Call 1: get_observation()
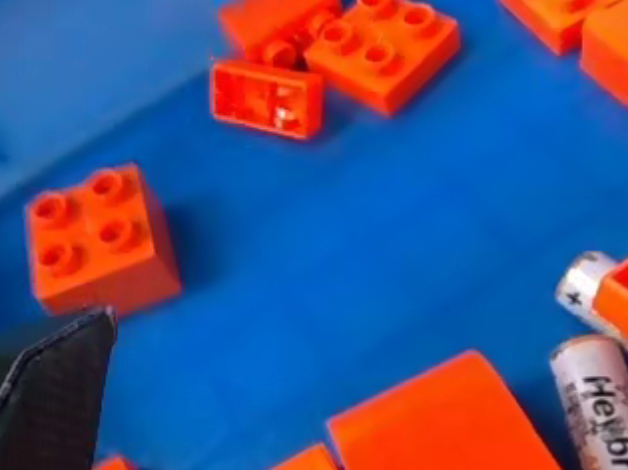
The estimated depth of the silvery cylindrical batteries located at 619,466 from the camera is 0.145 m.
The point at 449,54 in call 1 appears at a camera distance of 0.221 m.
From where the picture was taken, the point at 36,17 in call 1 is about 0.208 m away.
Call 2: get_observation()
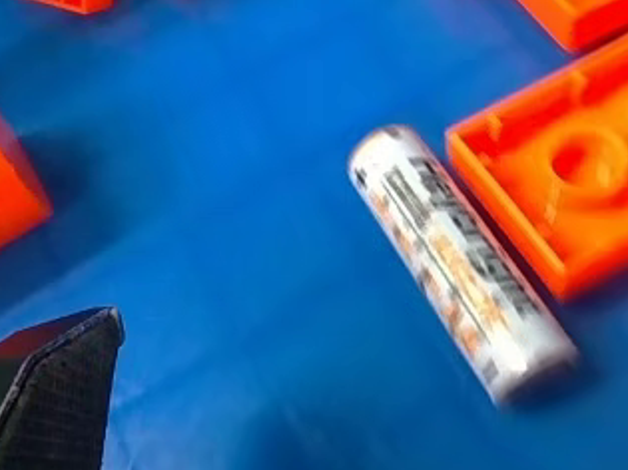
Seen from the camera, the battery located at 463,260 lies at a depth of 0.122 m.
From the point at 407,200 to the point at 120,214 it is 0.056 m.
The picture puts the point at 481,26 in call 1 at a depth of 0.227 m.
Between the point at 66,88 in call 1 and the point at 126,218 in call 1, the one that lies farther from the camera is the point at 66,88 in call 1.
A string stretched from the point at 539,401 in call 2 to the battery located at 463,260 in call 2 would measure 0.024 m.
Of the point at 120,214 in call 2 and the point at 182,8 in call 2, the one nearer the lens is the point at 120,214 in call 2.
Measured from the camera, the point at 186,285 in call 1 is 0.200 m away.
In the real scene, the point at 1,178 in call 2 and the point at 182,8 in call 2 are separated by 0.064 m, point to point.
